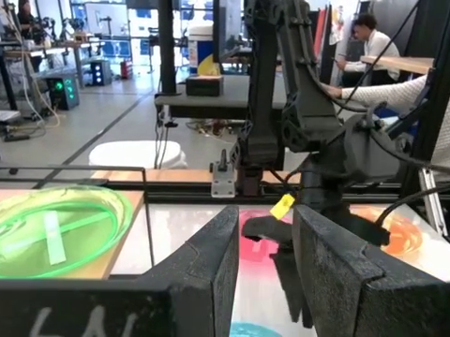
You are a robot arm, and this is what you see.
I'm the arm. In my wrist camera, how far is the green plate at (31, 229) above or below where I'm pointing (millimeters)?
105 mm down
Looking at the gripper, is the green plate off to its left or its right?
Left
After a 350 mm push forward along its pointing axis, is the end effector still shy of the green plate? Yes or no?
No
